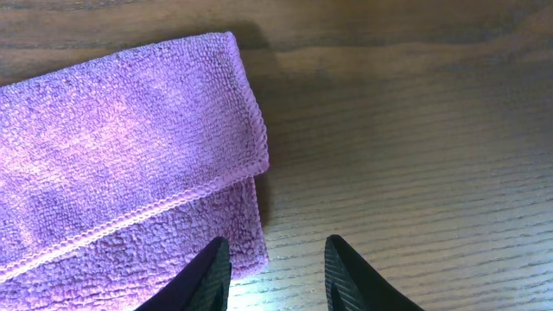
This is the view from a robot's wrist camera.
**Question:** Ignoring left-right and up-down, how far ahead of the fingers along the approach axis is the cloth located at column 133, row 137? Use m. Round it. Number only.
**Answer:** 0.04

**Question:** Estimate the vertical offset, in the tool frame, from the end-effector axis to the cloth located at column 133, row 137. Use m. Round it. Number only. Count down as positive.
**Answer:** -0.03

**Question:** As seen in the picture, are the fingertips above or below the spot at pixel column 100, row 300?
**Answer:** above

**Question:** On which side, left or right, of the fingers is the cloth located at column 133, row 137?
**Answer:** left

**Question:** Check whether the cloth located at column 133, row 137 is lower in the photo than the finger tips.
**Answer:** no

